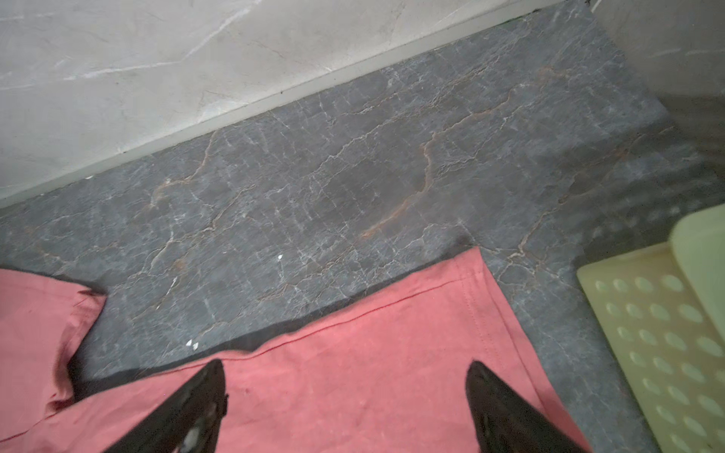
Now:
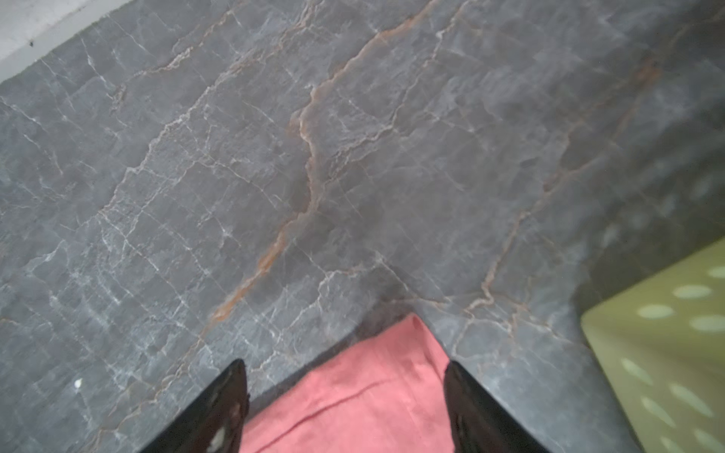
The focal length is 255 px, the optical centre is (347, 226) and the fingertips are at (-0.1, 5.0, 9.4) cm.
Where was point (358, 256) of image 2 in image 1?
[448, 218]
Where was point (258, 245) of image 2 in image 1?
[393, 203]
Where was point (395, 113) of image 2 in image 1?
[477, 151]
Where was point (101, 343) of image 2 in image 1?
[297, 238]
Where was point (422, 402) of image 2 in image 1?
[477, 301]
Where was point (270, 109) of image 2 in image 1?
[409, 140]
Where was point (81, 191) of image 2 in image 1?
[303, 162]
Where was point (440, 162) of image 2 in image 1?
[499, 179]
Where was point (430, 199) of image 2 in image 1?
[492, 196]
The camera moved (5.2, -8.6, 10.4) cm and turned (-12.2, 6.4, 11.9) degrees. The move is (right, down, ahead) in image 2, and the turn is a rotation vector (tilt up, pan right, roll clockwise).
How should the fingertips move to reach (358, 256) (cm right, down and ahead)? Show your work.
Match in image 1: (448, 218)
Lens distortion: small
With the camera's turn undone = (448, 218) rotated by (12.2, -6.4, -11.9) degrees = (410, 146)
Parallax in y = 146 - 256 = -110 px
Pixels from centre = 146 - 226 = -80 px
Depth = (focal length · move down - pixels from centre · move ahead) / parallax = (255 · (-8.6) - (-80) · 10.4) / (-110) = (-2193 - (-832)) / (-110) = -1361 / (-110) = 12.4 cm
Right of the camera = (x - centre x) · depth / focal length = (358 - 347) · 12.4 / 255 = 0.5 cm
Down from the camera = (y - centre y) · depth / focal length = (256 - 226) · 12.4 / 255 = 1.5 cm
From the fingertips = (right, down, depth) - fingertips = (0.5, 1.5, 12.4) - (-0.1, 5.0, 9.4) = (0.6, -3.5, 3.0) cm
Is that point where the fingertips would close? no
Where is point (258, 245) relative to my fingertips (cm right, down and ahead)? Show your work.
Match in image 1: (393, 203)
Lens distortion: small
With the camera's turn undone = (393, 203) rotated by (12.2, -6.4, -11.9) degrees = (354, 141)
Parallax in y = 141 - 245 = -104 px
Pixels from centre = 141 - 226 = -85 px
Depth = (focal length · move down - pixels from centre · move ahead) / parallax = (255 · (-8.6) - (-85) · 10.4) / (-104) = (-2193 - (-884)) / (-104) = -1309 / (-104) = 12.6 cm
Right of the camera = (x - centre x) · depth / focal length = (258 - 347) · 12.6 / 255 = -4.4 cm
Down from the camera = (y - centre y) · depth / focal length = (245 - 226) · 12.6 / 255 = 0.9 cm
From the fingertips = (right, down, depth) - fingertips = (-4.4, 0.9, 12.6) - (-0.1, 5.0, 9.4) = (-4.3, -4.1, 3.2) cm
Is that point where the fingertips would close? no
